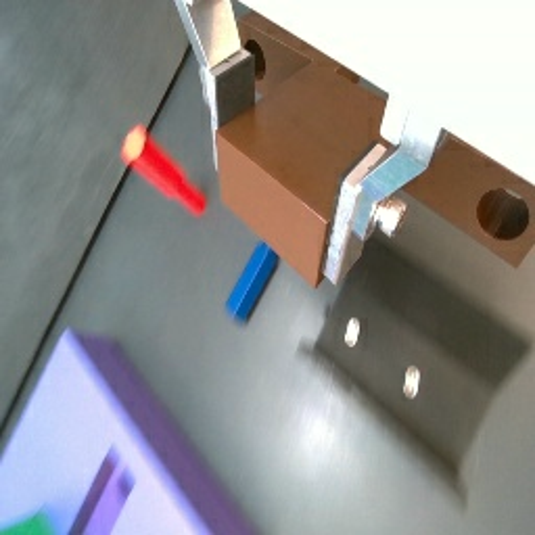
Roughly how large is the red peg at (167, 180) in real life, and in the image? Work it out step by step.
Real span ≈ 9.6 cm
Endpoints: (127, 136), (197, 214)
Span in pixels = √((197 - 127)² + (214 - 136)²) = 105 px
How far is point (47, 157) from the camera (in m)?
0.357
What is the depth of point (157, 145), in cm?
38.7
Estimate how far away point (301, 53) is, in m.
0.193
